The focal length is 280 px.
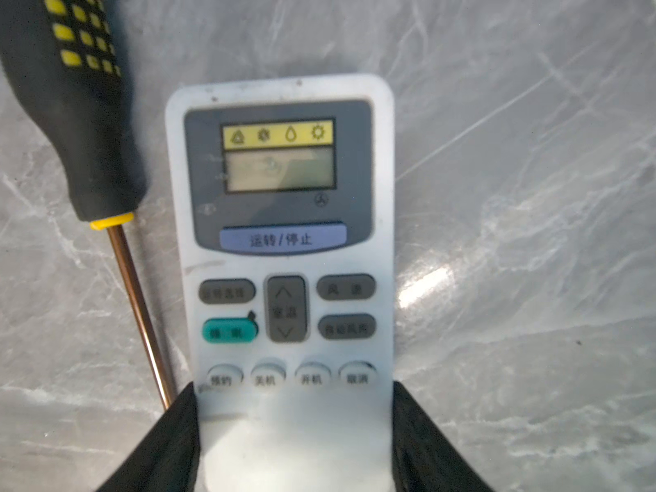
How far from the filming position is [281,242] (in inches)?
2.94

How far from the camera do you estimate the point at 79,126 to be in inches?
2.78

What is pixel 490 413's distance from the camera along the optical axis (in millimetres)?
120

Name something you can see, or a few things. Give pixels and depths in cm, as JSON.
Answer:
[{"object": "screwdriver", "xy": [81, 127], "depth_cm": 7.1}, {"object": "table", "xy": [528, 213], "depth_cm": 10.0}, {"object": "remote control", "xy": [285, 263], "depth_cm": 7.6}]

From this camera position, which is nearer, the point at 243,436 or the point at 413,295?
the point at 243,436

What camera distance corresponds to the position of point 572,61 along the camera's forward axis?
0.088 m

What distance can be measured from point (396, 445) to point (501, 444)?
0.203 feet

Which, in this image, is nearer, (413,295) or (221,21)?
(221,21)

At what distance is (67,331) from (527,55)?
0.197 metres

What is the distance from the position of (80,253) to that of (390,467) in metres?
0.135

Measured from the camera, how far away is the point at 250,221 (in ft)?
0.241

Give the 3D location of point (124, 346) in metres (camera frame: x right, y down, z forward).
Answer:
(-0.090, 0.041, 0.112)

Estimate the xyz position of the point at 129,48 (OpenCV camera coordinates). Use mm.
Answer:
(-67, -62, 83)

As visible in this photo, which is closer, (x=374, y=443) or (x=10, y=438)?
(x=374, y=443)

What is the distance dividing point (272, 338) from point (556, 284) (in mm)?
99

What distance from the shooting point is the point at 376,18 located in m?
0.084

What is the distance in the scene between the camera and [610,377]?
0.115 metres

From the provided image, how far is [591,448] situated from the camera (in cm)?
12.4
